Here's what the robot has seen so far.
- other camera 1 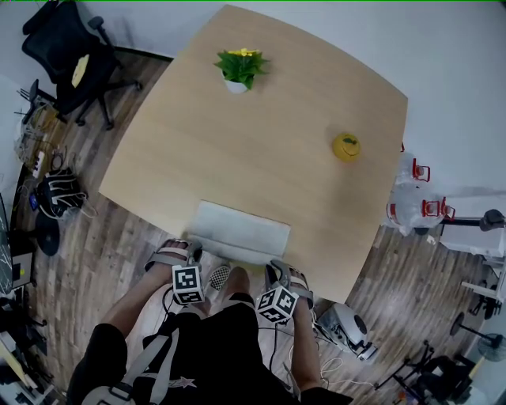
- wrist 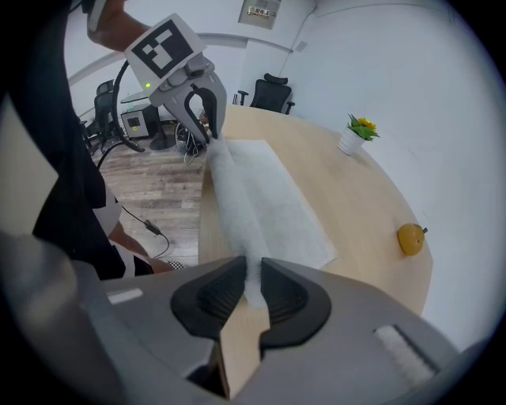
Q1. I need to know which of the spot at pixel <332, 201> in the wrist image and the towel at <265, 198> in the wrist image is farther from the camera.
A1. the spot at pixel <332, 201> in the wrist image

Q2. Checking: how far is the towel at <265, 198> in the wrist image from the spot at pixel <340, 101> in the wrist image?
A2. 1315 mm

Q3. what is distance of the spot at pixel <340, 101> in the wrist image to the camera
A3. 757 mm

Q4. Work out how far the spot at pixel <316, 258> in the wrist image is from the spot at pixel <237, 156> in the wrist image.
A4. 225 mm

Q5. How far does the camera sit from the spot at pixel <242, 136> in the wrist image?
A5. 295 mm

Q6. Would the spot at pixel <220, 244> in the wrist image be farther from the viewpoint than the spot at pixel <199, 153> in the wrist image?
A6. no

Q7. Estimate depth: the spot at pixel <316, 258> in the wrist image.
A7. 143 mm

